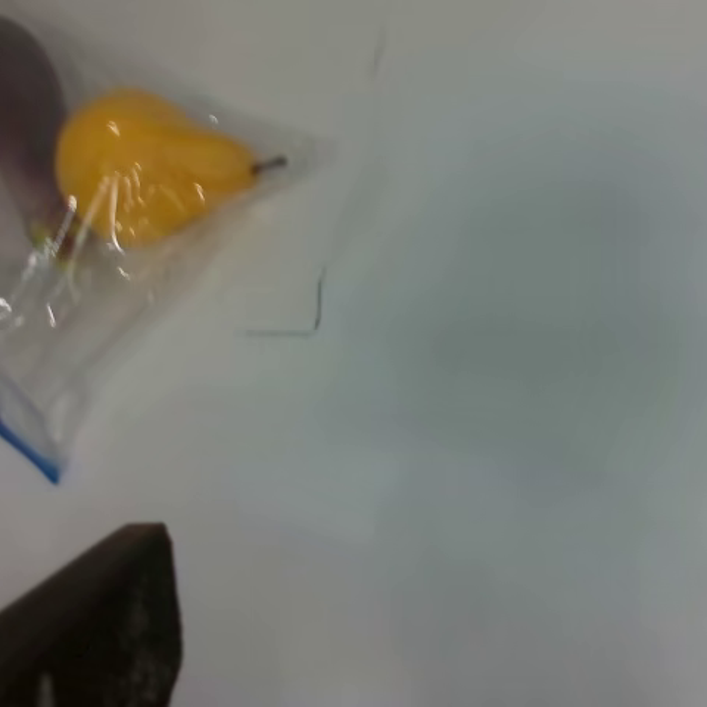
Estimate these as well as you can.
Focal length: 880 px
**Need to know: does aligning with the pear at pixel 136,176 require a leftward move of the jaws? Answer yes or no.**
yes

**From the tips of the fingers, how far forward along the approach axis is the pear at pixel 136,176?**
Around 37.2 centimeters to go.

